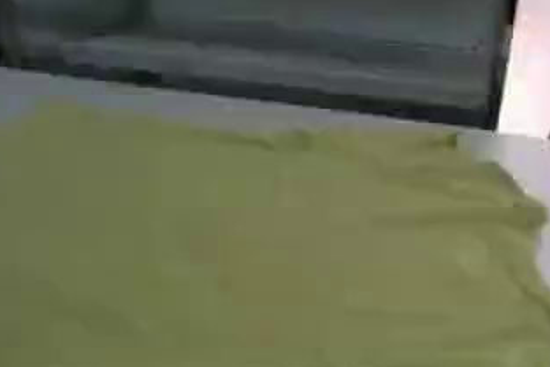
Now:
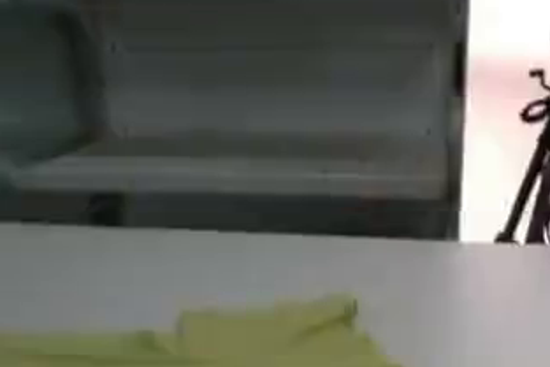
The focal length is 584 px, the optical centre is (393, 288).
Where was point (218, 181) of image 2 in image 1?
[264, 73]
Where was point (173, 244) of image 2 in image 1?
[229, 109]
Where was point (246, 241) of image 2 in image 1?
[299, 114]
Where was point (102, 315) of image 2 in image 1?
[169, 155]
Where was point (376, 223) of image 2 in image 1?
hidden
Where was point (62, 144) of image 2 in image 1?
[110, 24]
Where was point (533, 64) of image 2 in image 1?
out of view
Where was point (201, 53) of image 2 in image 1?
out of view
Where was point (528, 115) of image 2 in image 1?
out of view
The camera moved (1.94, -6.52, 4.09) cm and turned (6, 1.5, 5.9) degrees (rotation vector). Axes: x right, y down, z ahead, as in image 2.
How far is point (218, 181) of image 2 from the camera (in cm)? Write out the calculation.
In image 1: (264, 73)
Lens distortion: small
Without the rotation = (264, 73) rotated by (-6, -1.5, -5.9) degrees = (234, 153)
Shift in y = 153 - 181 = -28 px
Pixels from centre = 153 - 288 = -135 px
Depth = (focal length * move down - pixels from centre * move ahead) / shift = (584 * (-6.52) - (-135) * 4.09) / (-28) = (-3807.68 - (-552.15)) / (-28) = -3255.53 / (-28) = 116.3 cm
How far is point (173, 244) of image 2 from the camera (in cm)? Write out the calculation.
In image 1: (229, 109)
Lens distortion: small
Without the rotation = (229, 109) rotated by (-6, -1.5, -5.9) degrees = (202, 191)
Shift in y = 191 - 244 = -53 px
Pixels from centre = 191 - 288 = -97 px
Depth = (focal length * move down - pixels from centre * move ahead) / shift = (584 * (-6.52) - (-97) * 4.09) / (-53) = (-3807.68 - (-396.73)) / (-53) = -3410.95 / (-53) = 64.4 cm
